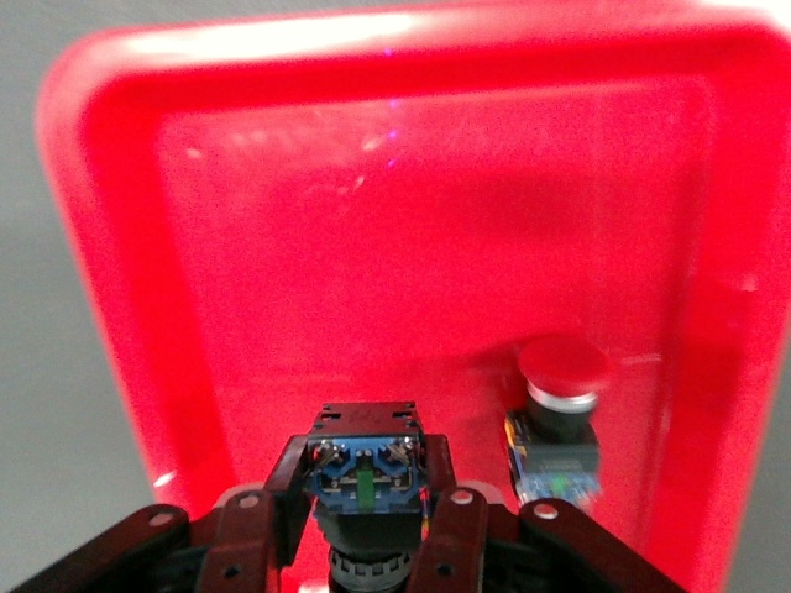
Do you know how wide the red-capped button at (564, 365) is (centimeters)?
around 3.7 cm
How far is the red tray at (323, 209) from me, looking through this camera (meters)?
around 0.197 m
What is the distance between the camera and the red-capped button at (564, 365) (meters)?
around 0.202 m
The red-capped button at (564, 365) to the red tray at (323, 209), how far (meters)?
around 0.120 m
